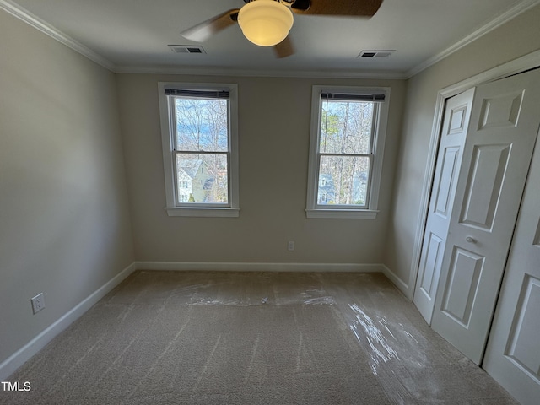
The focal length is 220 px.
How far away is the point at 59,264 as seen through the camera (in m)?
1.83

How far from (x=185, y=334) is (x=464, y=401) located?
1975 millimetres

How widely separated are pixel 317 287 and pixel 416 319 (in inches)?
38.1

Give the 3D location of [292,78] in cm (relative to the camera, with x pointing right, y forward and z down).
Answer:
(25, 248, -140)

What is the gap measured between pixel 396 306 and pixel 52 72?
370cm

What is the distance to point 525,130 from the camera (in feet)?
4.41

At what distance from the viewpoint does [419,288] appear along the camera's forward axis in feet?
7.26

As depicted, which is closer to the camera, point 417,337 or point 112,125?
point 417,337

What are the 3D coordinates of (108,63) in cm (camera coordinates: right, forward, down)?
(-168, 229, -144)

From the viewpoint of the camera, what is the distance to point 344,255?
2896mm

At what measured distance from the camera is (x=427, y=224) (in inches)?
84.6

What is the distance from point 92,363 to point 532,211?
3022mm

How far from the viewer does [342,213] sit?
2764 millimetres

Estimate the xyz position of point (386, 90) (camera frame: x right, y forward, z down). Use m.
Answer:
(1.32, 2.51, -1.27)

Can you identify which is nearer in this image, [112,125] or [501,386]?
[501,386]

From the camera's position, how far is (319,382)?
146 centimetres

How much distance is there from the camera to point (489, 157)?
153 cm

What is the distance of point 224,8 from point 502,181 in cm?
216

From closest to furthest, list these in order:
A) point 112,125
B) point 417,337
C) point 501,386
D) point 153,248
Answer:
point 501,386 < point 417,337 < point 112,125 < point 153,248

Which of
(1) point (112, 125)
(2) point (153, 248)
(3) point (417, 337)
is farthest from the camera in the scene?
(2) point (153, 248)

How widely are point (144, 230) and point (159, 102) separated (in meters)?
1.55

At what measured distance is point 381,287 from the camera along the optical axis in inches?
102
